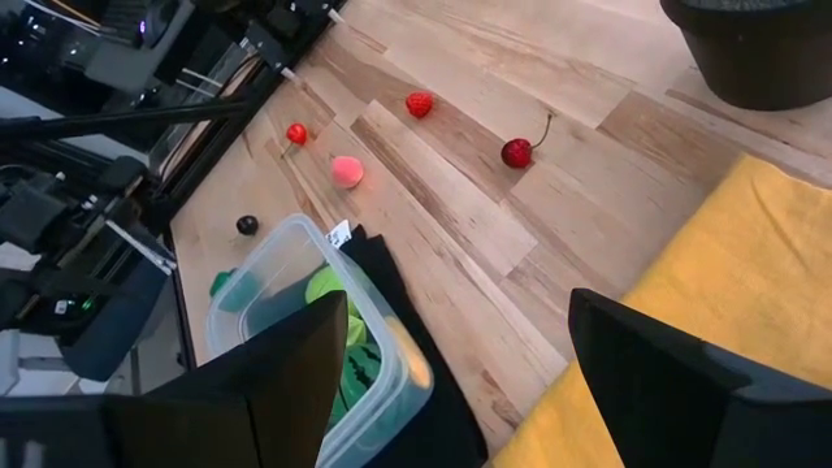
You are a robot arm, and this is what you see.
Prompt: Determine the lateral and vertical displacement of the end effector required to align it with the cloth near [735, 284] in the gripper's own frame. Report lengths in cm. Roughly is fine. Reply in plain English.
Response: The sideways and vertical offset from the gripper's axis to the cloth near [735, 284] is 15 centimeters to the right and 4 centimeters down.

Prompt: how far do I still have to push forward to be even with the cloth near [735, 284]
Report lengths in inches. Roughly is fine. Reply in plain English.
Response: Projected onto the approach axis, the distance from the fingertips to the cloth near [735, 284] comes to 4 inches.

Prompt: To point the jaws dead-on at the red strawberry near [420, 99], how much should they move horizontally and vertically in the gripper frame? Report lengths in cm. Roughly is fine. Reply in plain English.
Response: Aligning the claw with the red strawberry near [420, 99] in the gripper's own frame takes 2 centimeters to the left and 4 centimeters up.

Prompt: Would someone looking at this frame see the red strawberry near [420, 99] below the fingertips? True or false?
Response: False.

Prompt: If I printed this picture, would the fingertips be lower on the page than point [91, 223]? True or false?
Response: True.

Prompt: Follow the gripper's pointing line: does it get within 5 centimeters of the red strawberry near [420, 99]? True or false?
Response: True

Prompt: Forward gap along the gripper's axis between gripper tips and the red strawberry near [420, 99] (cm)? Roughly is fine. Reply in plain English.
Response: Ignoring sideways offset, the red strawberry near [420, 99] is ahead of the fingertips along the tool axis by 33 centimeters.

